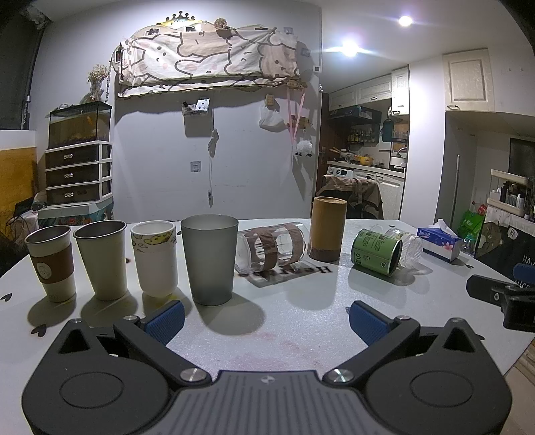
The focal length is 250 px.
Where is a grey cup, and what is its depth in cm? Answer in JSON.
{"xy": [209, 259], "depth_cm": 30.7}
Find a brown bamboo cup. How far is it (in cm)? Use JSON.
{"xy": [328, 228], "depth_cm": 47.6}
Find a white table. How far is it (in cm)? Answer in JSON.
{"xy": [301, 314], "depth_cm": 32.6}
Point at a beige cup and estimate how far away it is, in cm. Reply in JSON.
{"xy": [102, 259], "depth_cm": 28.3}
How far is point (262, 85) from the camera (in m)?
1.10
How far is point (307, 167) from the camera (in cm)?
134.2
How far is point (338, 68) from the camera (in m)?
2.09
